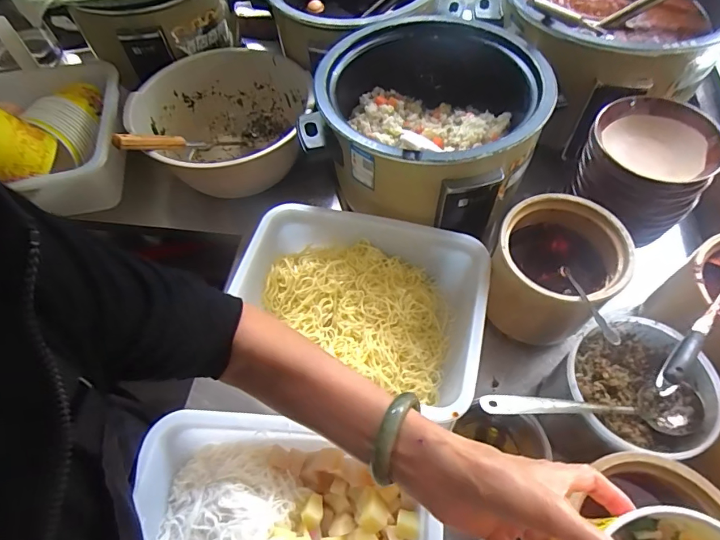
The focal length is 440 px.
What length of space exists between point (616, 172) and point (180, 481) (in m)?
0.716

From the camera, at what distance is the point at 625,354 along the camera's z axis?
53.1 cm

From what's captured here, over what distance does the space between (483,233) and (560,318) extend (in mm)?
162

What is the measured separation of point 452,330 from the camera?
655 millimetres

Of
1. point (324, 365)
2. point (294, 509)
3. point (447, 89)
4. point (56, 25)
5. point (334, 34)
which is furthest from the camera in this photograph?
point (56, 25)

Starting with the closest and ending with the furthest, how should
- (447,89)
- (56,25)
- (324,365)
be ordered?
1. (324,365)
2. (447,89)
3. (56,25)

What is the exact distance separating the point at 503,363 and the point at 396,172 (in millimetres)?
332

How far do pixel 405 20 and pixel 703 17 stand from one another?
52.7cm

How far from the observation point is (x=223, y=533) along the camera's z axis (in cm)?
49.6

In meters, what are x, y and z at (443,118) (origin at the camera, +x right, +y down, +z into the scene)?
(0.142, -0.259, 0.755)

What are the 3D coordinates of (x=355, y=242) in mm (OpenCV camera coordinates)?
(-7, -43, 684)

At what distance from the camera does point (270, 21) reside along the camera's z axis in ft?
3.516

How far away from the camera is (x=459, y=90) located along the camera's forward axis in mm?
802

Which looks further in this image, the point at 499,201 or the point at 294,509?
the point at 499,201

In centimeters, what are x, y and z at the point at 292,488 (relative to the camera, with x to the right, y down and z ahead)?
(-8.3, 26.8, 54.1)

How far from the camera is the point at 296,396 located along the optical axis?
0.341 m

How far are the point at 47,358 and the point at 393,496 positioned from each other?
17.65 inches

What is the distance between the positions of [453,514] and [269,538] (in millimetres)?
305

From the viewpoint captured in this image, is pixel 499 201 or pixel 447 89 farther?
pixel 447 89

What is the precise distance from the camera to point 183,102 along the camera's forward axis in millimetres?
887

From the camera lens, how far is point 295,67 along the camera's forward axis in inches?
33.27

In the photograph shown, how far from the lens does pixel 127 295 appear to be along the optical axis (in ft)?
0.878

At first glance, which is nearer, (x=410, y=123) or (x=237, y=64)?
(x=410, y=123)
